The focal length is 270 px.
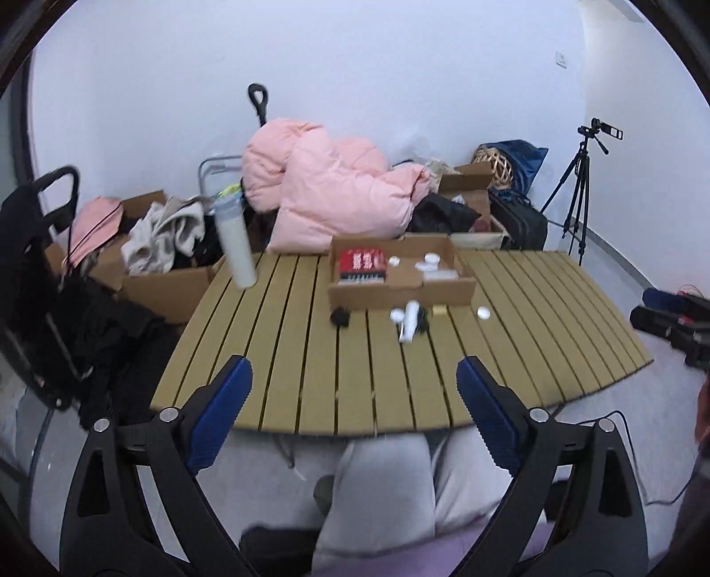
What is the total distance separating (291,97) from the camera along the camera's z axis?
3.006 ft

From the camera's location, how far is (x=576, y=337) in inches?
17.91

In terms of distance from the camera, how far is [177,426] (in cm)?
6.1

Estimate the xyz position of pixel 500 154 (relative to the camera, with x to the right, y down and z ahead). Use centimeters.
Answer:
(64.2, -55.8, 96.8)

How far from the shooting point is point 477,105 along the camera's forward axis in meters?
0.938

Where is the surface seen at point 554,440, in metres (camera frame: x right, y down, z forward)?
(0.056, 0.044, 0.051)

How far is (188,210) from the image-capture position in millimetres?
700

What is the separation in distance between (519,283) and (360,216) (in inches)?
17.97

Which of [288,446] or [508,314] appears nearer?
[508,314]

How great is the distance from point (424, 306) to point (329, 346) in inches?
8.44

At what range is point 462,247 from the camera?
2.555 feet

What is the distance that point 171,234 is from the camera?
2.272 ft

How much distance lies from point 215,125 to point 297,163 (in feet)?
2.144

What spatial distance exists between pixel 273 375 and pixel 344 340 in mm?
145

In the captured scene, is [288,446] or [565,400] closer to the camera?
[565,400]

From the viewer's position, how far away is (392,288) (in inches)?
20.67

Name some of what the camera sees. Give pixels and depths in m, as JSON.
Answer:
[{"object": "slatted olive-yellow table", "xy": [310, 391], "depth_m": 0.411}, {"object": "pink puffy quilt", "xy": [328, 190], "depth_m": 0.668}, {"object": "tall white bottle", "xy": [234, 242], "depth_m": 0.560}]

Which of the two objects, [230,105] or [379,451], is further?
[230,105]
